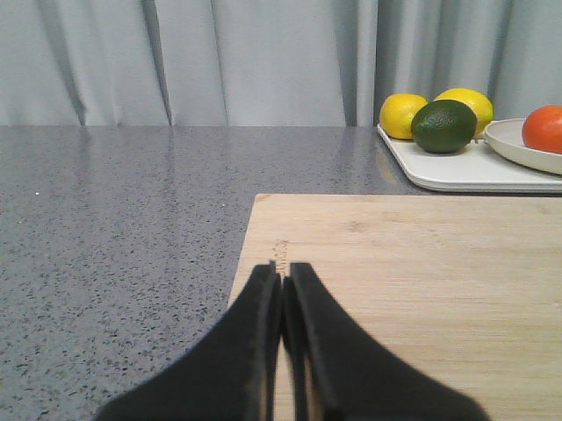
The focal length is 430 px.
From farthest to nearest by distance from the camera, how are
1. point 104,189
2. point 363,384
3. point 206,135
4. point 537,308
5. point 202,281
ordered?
point 206,135 > point 104,189 > point 202,281 > point 537,308 > point 363,384

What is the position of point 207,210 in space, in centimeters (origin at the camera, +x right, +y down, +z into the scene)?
(-6.7, 1.7, 39.0)

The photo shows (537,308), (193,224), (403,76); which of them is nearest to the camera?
(537,308)

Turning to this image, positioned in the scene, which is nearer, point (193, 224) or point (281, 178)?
point (193, 224)

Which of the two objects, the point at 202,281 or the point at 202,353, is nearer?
the point at 202,353

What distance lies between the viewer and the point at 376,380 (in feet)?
0.214

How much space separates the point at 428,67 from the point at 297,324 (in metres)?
0.685

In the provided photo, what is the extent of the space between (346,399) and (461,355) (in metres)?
0.167

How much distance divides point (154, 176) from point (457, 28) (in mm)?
509

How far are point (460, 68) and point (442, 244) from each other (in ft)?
1.548

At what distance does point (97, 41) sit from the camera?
2.095 feet

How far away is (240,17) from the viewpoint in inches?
24.72

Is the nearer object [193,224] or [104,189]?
[193,224]

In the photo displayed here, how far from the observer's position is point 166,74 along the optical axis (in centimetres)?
65.1

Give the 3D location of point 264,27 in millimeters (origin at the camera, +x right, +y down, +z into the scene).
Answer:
(-25, -239, 633)

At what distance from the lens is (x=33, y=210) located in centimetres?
39.2

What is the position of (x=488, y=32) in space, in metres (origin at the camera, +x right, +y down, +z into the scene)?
(0.308, -0.236, 0.647)

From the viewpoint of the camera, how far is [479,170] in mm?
477

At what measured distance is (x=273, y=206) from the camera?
0.356m

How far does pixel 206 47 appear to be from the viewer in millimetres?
637

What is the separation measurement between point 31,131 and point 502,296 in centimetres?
68.0

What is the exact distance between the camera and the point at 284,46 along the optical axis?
0.643 meters

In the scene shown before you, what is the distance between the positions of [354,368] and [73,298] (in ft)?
0.805
